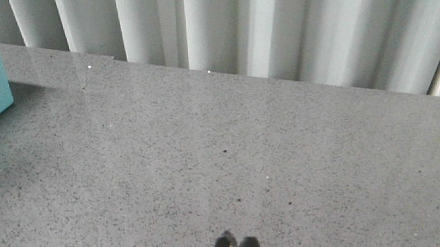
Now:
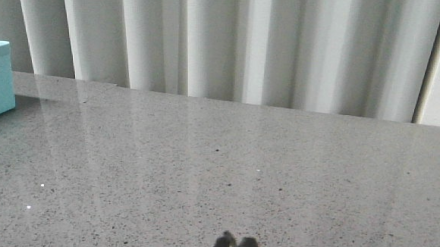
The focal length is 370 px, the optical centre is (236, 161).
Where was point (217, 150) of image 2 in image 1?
[225, 151]
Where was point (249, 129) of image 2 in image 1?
[256, 117]
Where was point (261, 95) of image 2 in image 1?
[268, 65]
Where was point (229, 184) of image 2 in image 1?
[239, 199]
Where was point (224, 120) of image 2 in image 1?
[229, 104]
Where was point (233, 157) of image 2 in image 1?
[241, 159]
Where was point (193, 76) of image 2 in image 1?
[194, 48]
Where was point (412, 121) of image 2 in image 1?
[428, 92]
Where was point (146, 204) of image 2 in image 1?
[159, 233]
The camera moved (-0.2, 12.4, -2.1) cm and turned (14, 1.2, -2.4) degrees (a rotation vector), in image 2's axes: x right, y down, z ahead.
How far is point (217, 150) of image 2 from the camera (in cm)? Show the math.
Match in image 1: (225, 151)
Lens distortion: small
Corrected for the turn = (225, 151) rotated by (-14, -1.2, 2.4) degrees = (215, 242)
Shift in y = 242 − 150 = 92 px
Pixels from centre = 242 − 161 = 81 px
Depth = (focal length × move down − pixels from centre × move ahead) ÷ shift = (370 × 12.4 − 81 × (-2.1)) ÷ 92 = (4588 − (-170.1)) ÷ 92 = 4758.1 ÷ 92 = 51.7 cm
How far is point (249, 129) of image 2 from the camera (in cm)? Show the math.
Match in image 1: (256, 117)
Lens distortion: small
Corrected for the turn = (256, 117) rotated by (-14, -1.2, 2.4) degrees = (248, 209)
Shift in y = 209 − 129 = 80 px
Pixels from centre = 209 − 161 = 48 px
Depth = (focal length × move down − pixels from centre × move ahead) ÷ shift = (370 × 12.4 − 48 × (-2.1)) ÷ 80 = (4588 − (-100.8)) ÷ 80 = 4688.8 ÷ 80 = 58.6 cm
